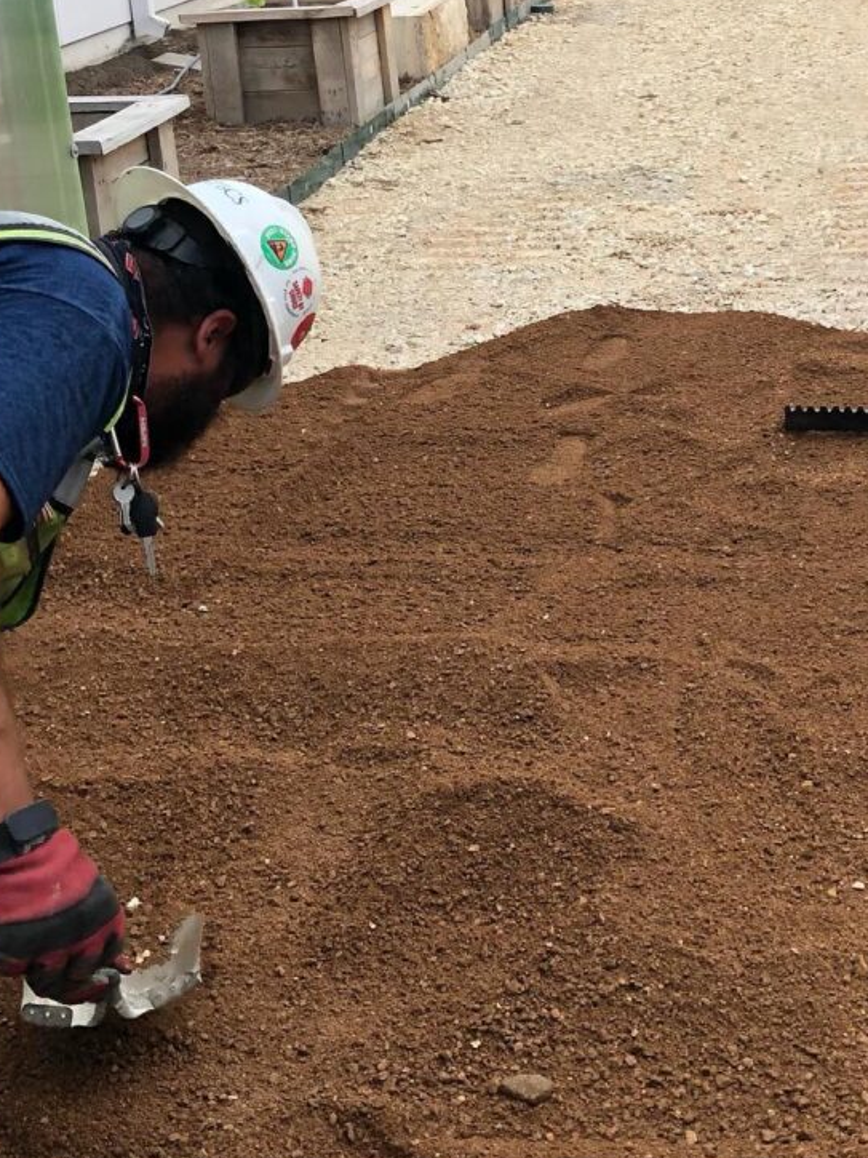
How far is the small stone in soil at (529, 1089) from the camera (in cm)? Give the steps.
Opposite edges: (498, 1081), (553, 1096)
Actual size ~ 7.9 cm
Apparent size = sqrt((553 - 498)**2 + (1096 - 1081)**2) = 57 px
Focal length ~ 1600 px
Distance = focal length * actual size / apparent size = 1600 * 7.9 / 57 = 221.8 cm
